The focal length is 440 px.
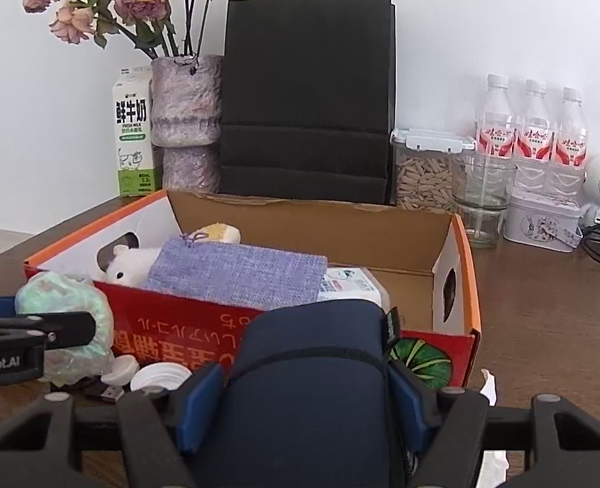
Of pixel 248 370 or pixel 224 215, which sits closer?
pixel 248 370

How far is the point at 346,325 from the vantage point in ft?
0.438

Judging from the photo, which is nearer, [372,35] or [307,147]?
[372,35]

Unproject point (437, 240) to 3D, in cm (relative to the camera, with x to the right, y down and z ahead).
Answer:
(14.2, -0.5, 43.8)

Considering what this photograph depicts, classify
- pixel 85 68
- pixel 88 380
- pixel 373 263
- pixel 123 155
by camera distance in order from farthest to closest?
pixel 85 68 → pixel 123 155 → pixel 373 263 → pixel 88 380

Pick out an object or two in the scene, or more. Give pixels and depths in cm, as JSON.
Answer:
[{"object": "navy pouch", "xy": [309, 371], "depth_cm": 11.4}]

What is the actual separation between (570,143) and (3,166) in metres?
1.298

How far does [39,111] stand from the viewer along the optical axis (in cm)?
89.7

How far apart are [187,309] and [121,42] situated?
29.49 inches

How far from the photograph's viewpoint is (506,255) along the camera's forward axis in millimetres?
515

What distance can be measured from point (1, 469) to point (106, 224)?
0.383m

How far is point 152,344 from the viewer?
0.933 ft

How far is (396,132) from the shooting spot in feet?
2.030

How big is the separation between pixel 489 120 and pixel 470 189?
0.419ft

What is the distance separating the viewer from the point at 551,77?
0.585 metres

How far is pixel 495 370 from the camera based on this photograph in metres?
0.304

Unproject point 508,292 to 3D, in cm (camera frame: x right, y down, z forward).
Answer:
(21.9, 4.9, 42.3)

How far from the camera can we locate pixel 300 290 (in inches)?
11.98
